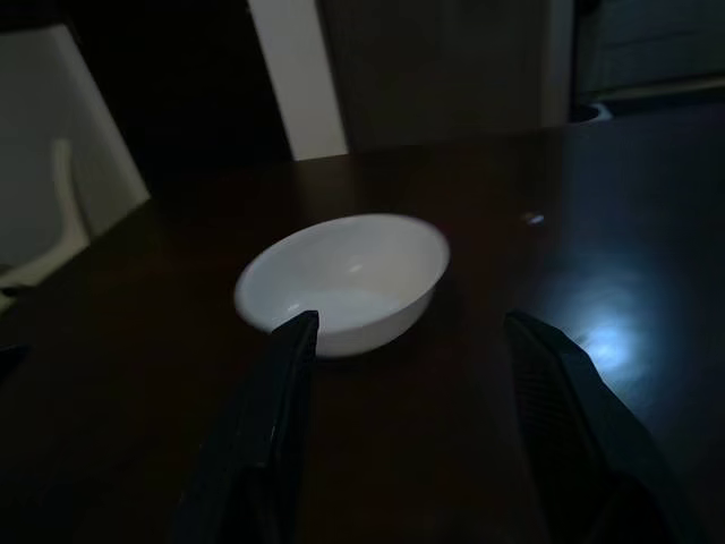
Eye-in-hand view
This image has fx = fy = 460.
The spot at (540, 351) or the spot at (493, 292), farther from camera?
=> The spot at (493, 292)
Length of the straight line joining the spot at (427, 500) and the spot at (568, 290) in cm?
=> About 18.6 cm
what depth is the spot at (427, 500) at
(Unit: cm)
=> About 22.4 cm
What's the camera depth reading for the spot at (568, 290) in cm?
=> About 33.1 cm
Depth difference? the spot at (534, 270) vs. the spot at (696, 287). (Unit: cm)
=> About 5.4 cm
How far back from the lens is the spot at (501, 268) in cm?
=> About 37.3 cm
